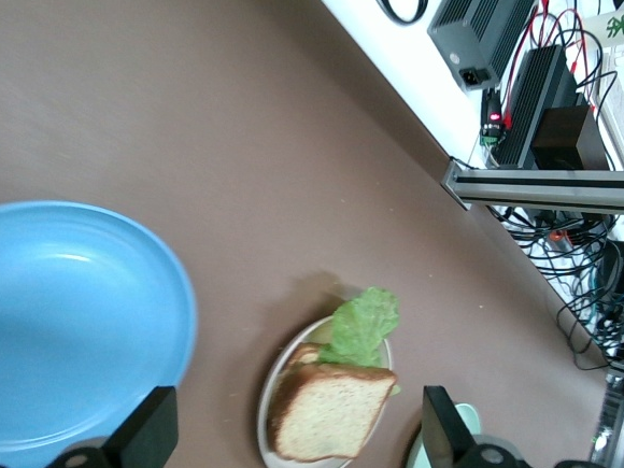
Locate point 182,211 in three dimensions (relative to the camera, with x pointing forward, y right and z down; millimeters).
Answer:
(363, -111, -19)

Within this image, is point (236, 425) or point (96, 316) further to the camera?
point (236, 425)

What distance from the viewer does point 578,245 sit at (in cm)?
96.9

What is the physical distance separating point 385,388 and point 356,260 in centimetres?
15.2

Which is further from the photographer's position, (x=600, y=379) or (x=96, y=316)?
(x=600, y=379)

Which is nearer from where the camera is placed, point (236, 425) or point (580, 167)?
point (236, 425)

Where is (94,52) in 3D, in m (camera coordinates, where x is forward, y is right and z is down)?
(0.307, -0.158, -0.132)

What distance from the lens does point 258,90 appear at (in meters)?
0.395

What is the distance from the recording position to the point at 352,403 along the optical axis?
1.487 feet

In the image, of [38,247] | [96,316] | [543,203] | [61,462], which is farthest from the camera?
[543,203]

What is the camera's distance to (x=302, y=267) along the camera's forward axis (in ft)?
1.499

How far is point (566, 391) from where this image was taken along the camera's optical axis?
1.082 meters

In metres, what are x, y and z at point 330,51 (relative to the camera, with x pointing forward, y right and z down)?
(0.444, 0.020, -0.195)

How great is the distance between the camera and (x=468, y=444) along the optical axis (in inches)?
4.36

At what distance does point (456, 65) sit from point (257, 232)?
381mm

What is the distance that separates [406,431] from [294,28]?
56.6 cm

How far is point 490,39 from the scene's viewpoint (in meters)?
0.549

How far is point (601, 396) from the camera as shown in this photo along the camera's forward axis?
52.42 inches

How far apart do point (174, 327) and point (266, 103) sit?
221 mm

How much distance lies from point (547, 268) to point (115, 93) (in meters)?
0.894

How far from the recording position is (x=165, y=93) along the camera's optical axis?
342 mm

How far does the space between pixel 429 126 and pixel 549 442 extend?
94.7cm

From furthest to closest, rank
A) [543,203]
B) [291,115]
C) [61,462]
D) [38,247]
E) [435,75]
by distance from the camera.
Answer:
[435,75]
[543,203]
[291,115]
[38,247]
[61,462]
